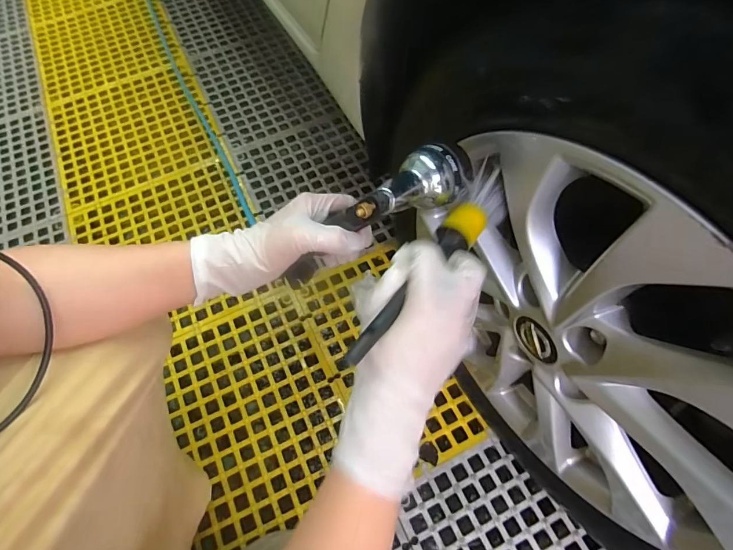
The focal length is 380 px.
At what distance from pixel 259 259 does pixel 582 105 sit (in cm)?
26.4

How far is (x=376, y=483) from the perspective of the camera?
0.268 meters

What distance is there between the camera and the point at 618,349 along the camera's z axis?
1.090 feet

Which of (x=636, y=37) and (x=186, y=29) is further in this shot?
(x=186, y=29)

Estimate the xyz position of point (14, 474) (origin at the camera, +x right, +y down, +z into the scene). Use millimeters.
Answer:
(-228, 129, 227)

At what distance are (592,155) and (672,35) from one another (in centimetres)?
7.1

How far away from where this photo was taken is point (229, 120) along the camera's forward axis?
3.050 feet

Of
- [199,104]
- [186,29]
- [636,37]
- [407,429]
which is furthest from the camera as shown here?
[186,29]

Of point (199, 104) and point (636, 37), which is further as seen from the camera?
point (199, 104)

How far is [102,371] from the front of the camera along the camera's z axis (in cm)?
30.3

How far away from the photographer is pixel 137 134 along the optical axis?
0.894 meters

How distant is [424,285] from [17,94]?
49.38 inches

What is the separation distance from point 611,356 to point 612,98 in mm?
203

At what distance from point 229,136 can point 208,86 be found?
19.1 cm

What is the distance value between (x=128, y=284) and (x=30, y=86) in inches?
41.72

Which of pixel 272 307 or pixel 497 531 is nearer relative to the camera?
pixel 497 531

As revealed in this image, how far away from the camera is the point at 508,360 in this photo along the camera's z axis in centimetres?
49.6

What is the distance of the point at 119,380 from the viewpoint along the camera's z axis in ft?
1.009

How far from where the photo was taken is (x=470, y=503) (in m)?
0.601

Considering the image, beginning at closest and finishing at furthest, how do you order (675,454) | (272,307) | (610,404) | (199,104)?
(675,454) → (610,404) → (272,307) → (199,104)

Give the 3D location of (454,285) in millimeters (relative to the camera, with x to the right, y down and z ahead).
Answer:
(63, 8, 292)

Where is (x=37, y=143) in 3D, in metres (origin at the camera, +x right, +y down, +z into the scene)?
(-0.804, -0.321, 0.860)

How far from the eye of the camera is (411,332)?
11.14 inches
